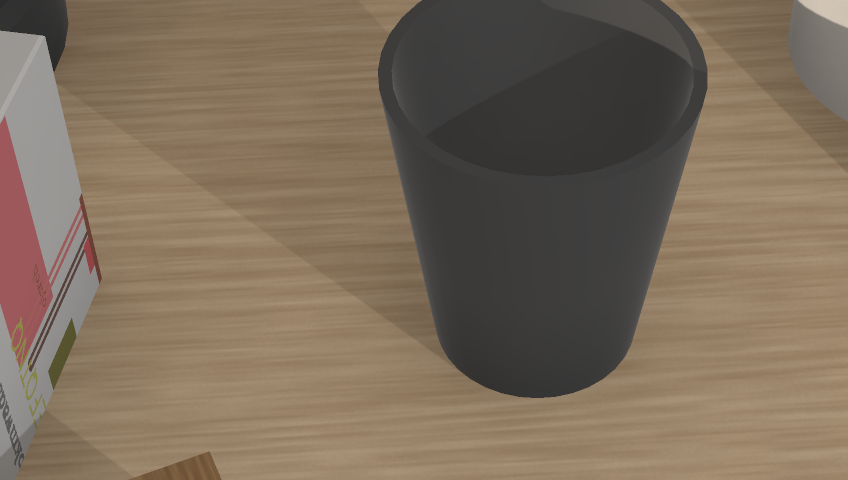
- more remote of pixel [93, 28] and pixel [494, 87]: Pixel [93, 28]
- distance from the cup @ [540, 108] to pixel [93, 28]: 16.0 centimetres
- distance camera to the cup @ [540, 108]: 43.5 centimetres
- pixel [147, 391] z-depth: 43.8 centimetres
- pixel [19, 324] range from camera: 41.0 centimetres
